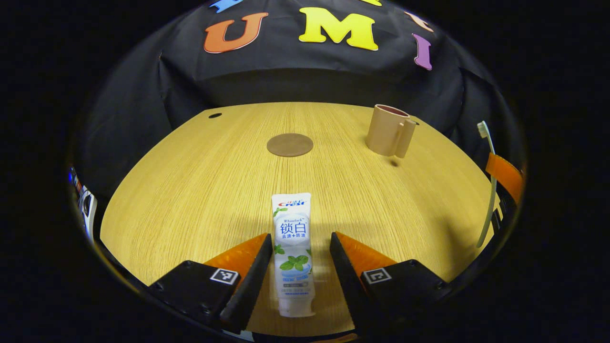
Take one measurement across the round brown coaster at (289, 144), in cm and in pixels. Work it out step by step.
Real size ≈ 8.8 cm
Edge pixels: (267, 145), (312, 145)
Size in the image = 312 - 267 = 45 px
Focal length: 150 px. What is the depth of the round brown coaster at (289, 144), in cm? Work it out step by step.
Depth = focal length · real size / size in the image = 150 · 8.8 / 45 = 29.3 cm
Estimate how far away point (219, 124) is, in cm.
38.0
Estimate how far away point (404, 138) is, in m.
0.205
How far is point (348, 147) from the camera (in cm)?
28.9
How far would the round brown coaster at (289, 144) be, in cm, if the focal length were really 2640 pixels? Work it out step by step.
Depth = focal length · real size / size in the image = 2640 · 8.8 / 45 = 516.3 cm
